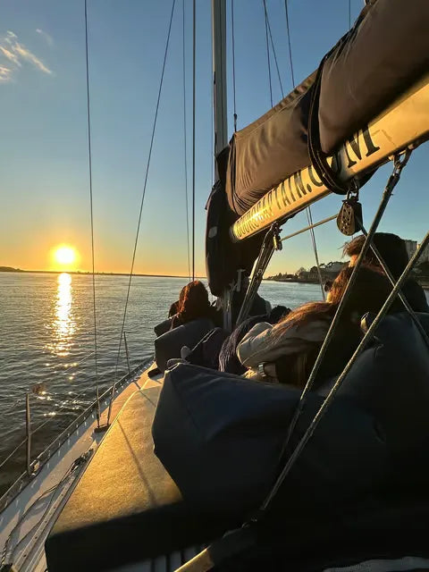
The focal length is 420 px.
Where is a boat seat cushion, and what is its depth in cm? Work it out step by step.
Location: (256, 439)
Opposite edges: (154, 424), (384, 460)
Span in pixels = √((384 − 154)² + (460 − 424)²) = 233 px
Real span ≈ 69.4 cm
Distance = focal length × real span ÷ span in pixels = 420 × 69.4 ÷ 233 = 125.1 cm
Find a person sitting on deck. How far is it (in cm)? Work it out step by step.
Location: (310, 332)
Opposite edges: (246, 375), (389, 284)
Span in pixels = √((389 − 246)² + (375 − 284)²) = 169 px
Real span ≈ 62.7 cm
Distance = focal length × real span ÷ span in pixels = 420 × 62.7 ÷ 169 = 155.8 cm
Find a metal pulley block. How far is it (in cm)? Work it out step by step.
Location: (350, 214)
Opposite edges: (347, 235), (356, 186)
Span in pixels = √((356 − 347)² + (235 − 186)²) = 50 px
Real span ≈ 18.0 cm
Distance = focal length × real span ÷ span in pixels = 420 × 18.0 ÷ 50 = 151.2 cm
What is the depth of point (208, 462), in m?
1.236
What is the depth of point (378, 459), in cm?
121.0
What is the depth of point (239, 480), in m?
1.219
